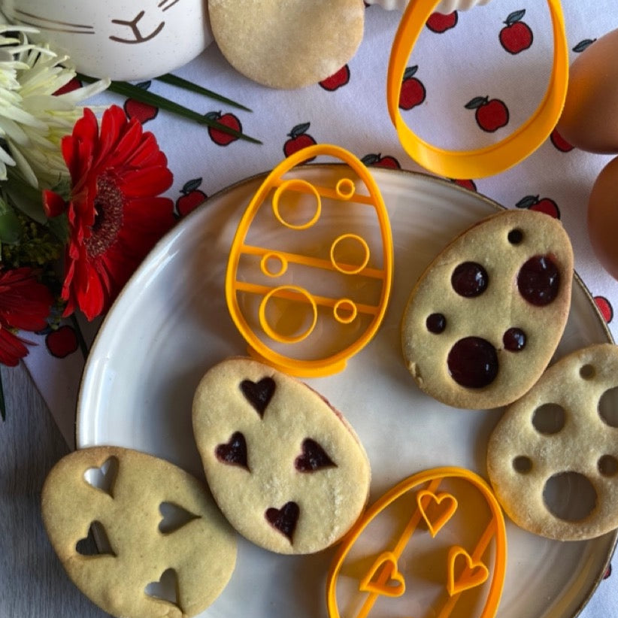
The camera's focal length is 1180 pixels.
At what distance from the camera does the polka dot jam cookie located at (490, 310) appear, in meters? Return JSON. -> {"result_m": 0.41}
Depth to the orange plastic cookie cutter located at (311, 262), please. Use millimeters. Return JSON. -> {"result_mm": 416}
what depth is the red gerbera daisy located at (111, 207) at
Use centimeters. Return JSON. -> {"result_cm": 39}
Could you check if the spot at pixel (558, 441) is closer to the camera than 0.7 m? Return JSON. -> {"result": true}
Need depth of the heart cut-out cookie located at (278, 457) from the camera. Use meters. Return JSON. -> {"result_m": 0.41}
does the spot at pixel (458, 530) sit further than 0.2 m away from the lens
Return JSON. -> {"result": true}
